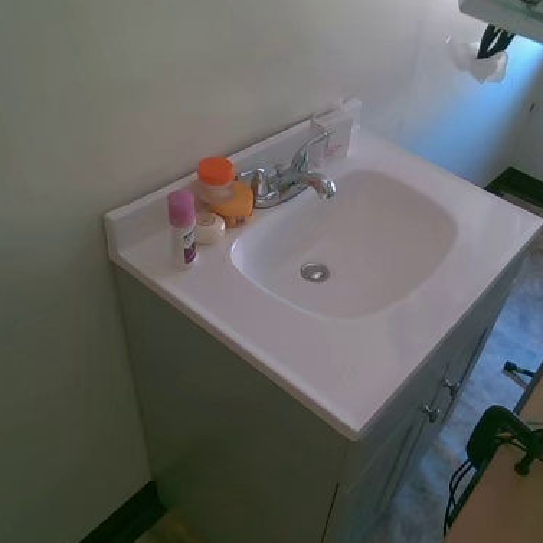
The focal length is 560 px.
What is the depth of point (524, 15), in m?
1.03
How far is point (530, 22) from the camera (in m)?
1.04
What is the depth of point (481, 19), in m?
1.04
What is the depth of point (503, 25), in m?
1.05
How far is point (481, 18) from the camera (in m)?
1.04
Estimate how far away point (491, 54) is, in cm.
110.2
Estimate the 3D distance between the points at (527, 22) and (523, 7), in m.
0.03
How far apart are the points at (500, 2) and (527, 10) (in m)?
0.05
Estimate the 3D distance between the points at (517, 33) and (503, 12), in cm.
5.4
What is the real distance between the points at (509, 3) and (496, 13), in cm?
2.7
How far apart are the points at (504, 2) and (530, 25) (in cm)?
6.8
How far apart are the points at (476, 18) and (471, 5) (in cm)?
2.7
